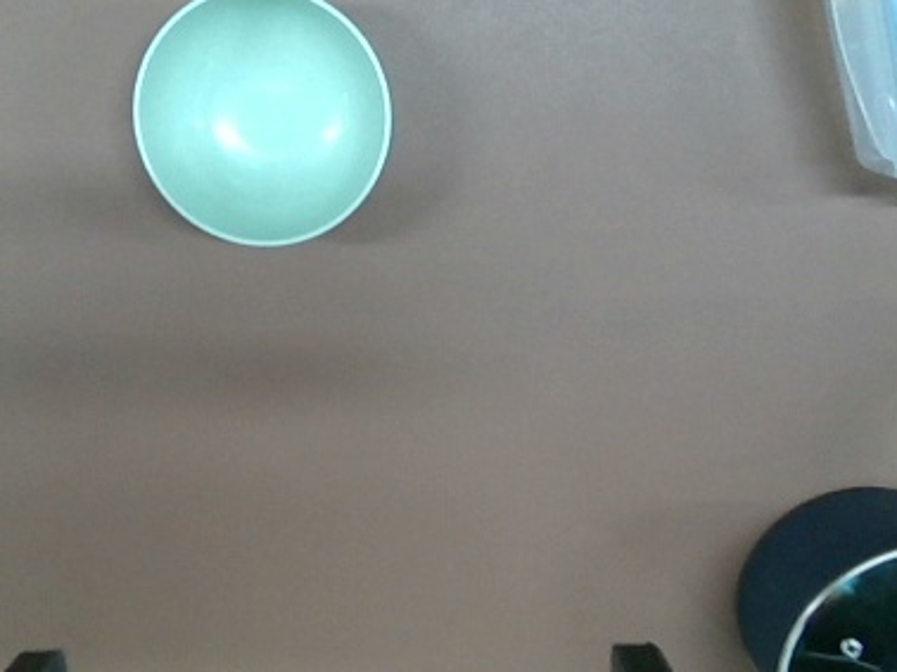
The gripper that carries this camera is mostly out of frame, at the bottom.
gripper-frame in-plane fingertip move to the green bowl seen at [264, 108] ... Left: 66 millimeters; up: 140 millimeters.
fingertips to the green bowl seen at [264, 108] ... 411 millimeters.
